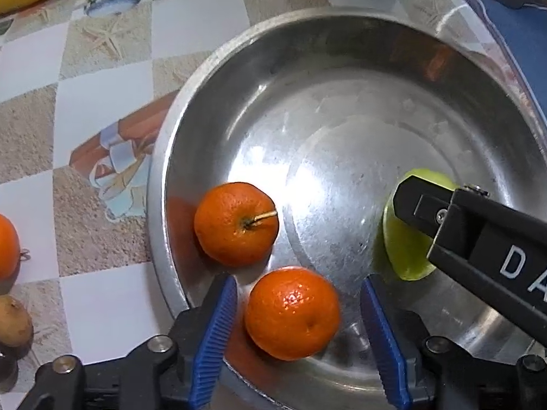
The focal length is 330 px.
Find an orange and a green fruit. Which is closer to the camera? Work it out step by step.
Orange: pixel (294, 309), depth ≈ 12.3 cm
Green fruit: pixel (408, 247), depth ≈ 14.5 cm
Depths: 12.3 < 14.5
Answer: orange
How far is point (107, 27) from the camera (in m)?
0.188
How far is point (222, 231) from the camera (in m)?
0.133
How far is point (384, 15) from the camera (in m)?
0.184
